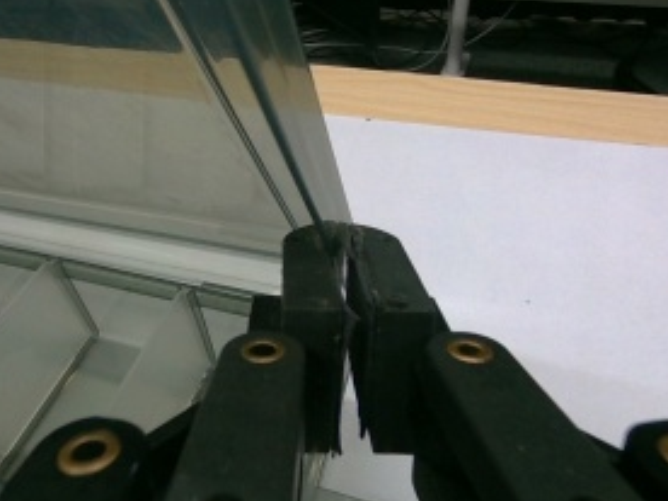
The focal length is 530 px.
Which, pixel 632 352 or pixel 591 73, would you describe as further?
pixel 591 73

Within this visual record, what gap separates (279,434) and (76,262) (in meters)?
0.134

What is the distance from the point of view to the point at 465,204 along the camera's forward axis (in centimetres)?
23.9

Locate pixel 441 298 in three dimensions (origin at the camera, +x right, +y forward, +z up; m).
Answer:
(0.040, 0.202, -0.018)

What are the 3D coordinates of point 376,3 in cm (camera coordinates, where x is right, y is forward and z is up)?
(11.5, 144.4, 68.2)

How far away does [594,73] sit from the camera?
5.164 ft

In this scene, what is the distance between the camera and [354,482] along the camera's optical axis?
15.5cm

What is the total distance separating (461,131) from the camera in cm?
27.8

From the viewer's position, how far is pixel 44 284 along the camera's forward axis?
16.1 centimetres

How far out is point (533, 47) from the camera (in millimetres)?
1709

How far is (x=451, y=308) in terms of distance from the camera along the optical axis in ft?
0.653

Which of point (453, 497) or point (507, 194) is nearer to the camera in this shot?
point (453, 497)

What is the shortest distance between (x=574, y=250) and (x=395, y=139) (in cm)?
10.4

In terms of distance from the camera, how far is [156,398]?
146 millimetres

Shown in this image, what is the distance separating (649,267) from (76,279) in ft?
0.687

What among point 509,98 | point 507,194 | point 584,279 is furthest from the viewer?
point 509,98

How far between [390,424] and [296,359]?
0.86 inches
